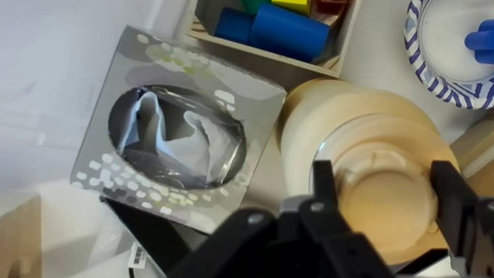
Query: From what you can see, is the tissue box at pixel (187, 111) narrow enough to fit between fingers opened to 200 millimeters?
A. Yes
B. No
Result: A
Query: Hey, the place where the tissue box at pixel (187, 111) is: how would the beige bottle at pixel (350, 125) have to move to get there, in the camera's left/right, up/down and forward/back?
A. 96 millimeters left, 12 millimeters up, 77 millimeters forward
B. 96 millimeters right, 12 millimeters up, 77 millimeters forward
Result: A
